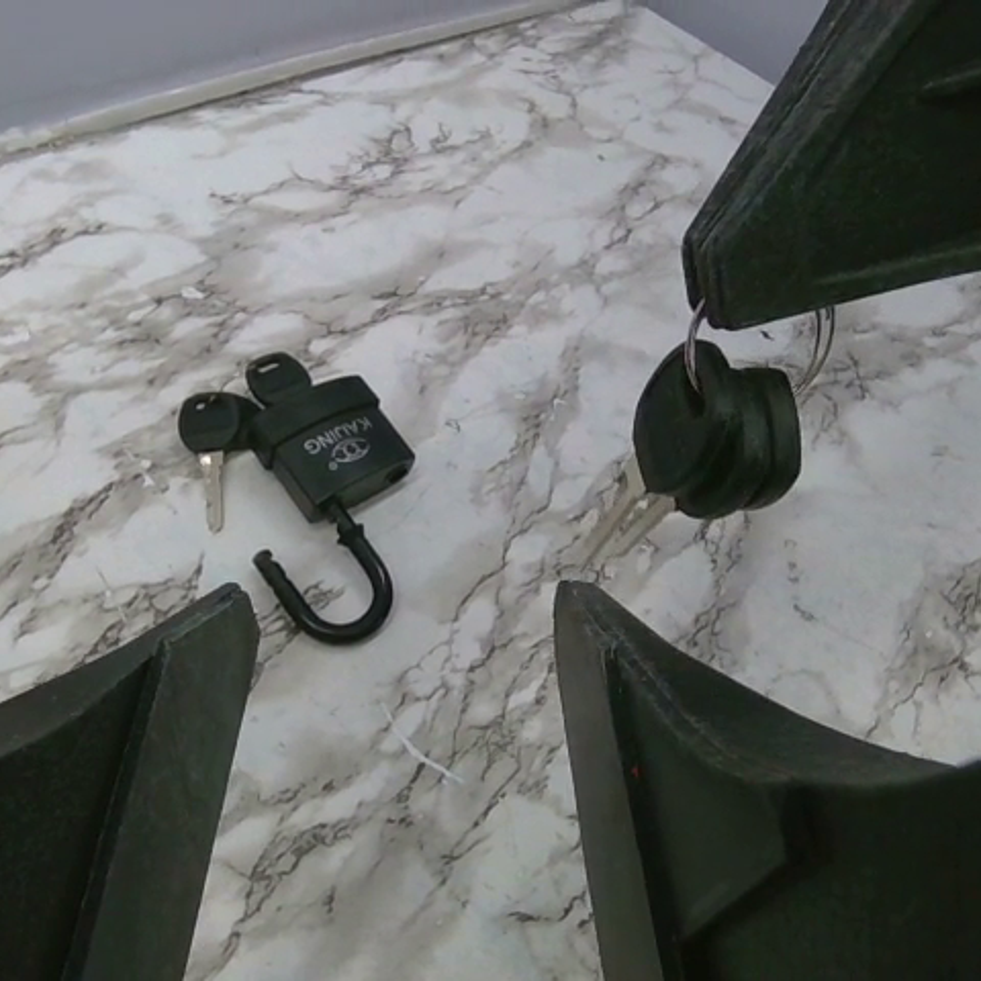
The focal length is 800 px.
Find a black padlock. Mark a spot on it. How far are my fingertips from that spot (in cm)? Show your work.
Where the fingertips would meet: pixel (401, 601), depth ≈ 14.9 cm
Black padlock: pixel (321, 438), depth ≈ 32.8 cm
Ahead = object depth - fingertip depth = 32.8 - 14.9 = 17.9 cm
Right of the fingertips ≈ -4.1 cm
Down from the fingertips ≈ -4.4 cm
Distance = √(ahead² + right² + down²) = √(17.9² + (-4.1)² + (-4.4)²) = 18.9 cm
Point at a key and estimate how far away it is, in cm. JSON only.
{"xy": [213, 417], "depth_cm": 34.2}
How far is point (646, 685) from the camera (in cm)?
9.4
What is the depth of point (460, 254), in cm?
45.5
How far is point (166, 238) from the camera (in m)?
0.43
